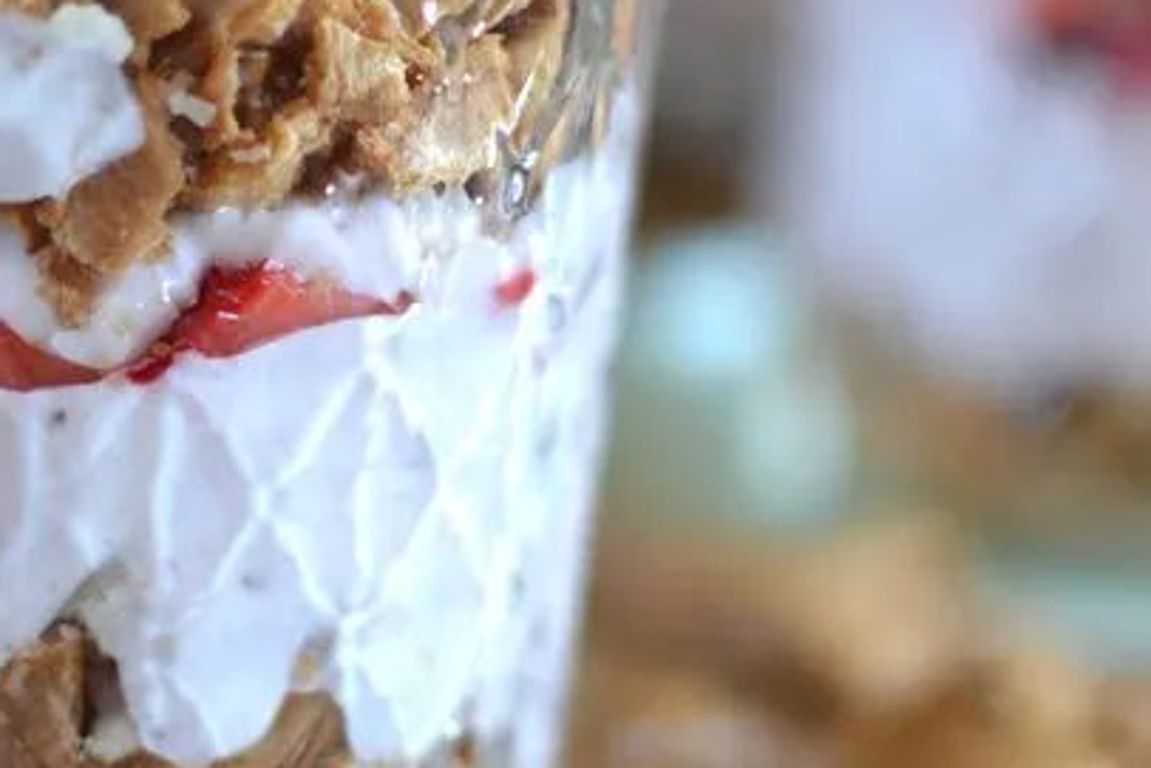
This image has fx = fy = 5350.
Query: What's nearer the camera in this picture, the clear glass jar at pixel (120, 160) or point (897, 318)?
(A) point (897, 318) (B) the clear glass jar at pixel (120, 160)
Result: (B)
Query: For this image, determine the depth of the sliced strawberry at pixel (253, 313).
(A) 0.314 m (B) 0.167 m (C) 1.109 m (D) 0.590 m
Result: (A)
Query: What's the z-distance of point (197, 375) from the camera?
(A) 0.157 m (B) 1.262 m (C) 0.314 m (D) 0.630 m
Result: (C)
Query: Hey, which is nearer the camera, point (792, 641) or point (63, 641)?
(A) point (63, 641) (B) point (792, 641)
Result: (A)
